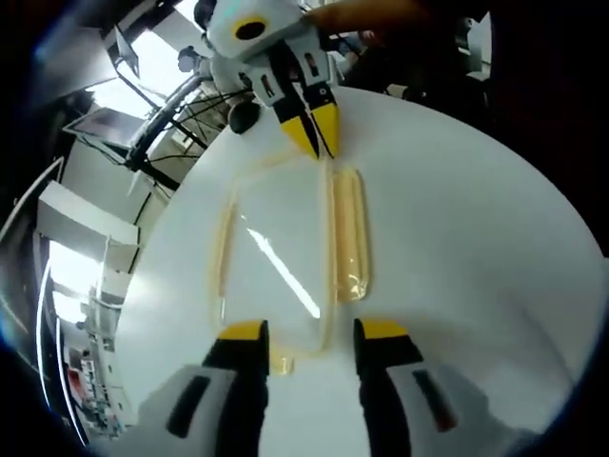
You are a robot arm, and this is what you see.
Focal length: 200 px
Q1. Which of the lid at [276, 252] and the flat latch at [348, 233] is at the front, depth-wise?
A1. flat latch

Q2. Quick one: the point at [383, 166] nearer the lens than the point at [416, 228]? (Y/N)
A2. N

Q3. Quick check: how far is the lid at [276, 252] from the flat latch at [348, 233], in cm?
A3. 7.1

Q4. Give the depth of the point at [421, 142] relative to the camera. (in cm)
A4. 15.4

Q5. The point at [383, 166] and the point at [424, 253]: distance, in cm?
A5. 8.6

